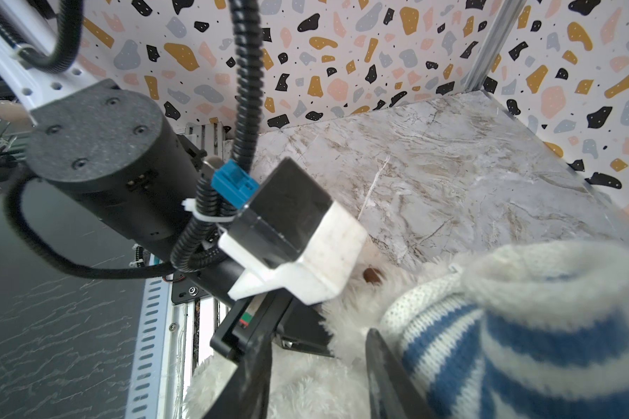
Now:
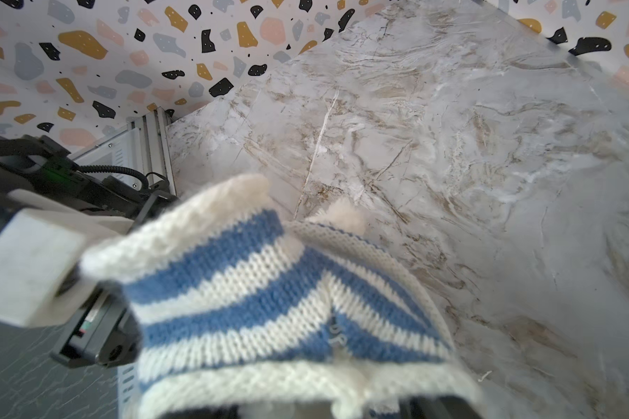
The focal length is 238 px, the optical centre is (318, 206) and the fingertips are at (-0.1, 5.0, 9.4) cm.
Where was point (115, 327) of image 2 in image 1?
[274, 328]
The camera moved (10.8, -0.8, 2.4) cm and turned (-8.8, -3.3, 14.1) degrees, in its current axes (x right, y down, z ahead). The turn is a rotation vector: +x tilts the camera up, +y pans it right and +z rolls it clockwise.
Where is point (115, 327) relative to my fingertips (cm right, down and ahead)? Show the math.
Match in image 1: (274, 328)
Lens distortion: small
Corrected for the turn = (274, 328) rotated by (8.8, 3.3, -14.1) degrees = (315, 289)
Parallax in x = 315 − 115 = 200 px
Pixels from centre = 315 − 318 = -3 px
Depth = (focal length × move right − pixels from centre × move ahead) ÷ parallax = (238 × 10.8 − (-3) × 2.4) ÷ 200 = (2570.4 − (-7.2)) ÷ 200 = 2577.6 ÷ 200 = 12.9 cm
Right of the camera ≈ -11.0 cm
Down from the camera ≈ 6.2 cm
Offset = (right, down, depth) − fingertips = (-11.0, 6.2, 12.9) − (-0.1, 5.0, 9.4) = (-10.9, 1.2, 3.5) cm
Would closing now pinch that exact spot? no
